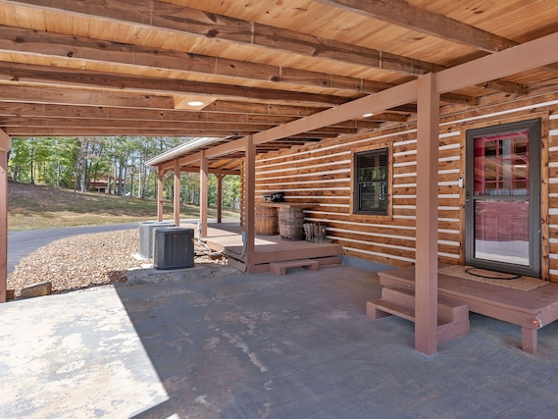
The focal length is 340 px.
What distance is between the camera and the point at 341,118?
4.37m

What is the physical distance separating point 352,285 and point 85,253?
6889 millimetres

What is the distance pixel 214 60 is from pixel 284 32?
790mm

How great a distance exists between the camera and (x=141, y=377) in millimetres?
2727

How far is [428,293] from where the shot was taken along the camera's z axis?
10.3 feet

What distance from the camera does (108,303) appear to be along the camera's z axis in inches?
181

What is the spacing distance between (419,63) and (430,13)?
847 mm

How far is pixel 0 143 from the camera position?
4.68 m

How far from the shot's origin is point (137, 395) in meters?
2.47

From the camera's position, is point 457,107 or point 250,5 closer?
point 250,5

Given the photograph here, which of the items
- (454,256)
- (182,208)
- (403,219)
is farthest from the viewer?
(182,208)

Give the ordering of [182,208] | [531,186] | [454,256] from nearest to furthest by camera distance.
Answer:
[531,186]
[454,256]
[182,208]

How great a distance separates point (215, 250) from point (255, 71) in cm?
625

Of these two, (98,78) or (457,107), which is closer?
(98,78)

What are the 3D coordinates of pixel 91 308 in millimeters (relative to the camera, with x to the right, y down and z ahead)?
(-2421, 1280, 4391)

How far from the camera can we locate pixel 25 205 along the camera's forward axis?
66.7ft

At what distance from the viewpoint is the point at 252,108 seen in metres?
4.70

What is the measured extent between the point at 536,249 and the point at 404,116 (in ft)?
9.26

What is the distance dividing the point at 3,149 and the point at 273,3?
15.4ft

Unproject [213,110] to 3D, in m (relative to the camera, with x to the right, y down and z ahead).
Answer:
(-0.88, -1.32, 4.53)

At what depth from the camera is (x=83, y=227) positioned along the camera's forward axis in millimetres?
16221

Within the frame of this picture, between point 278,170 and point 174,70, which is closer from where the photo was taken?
point 174,70

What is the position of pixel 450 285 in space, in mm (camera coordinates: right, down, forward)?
(2043, 899, 4050)
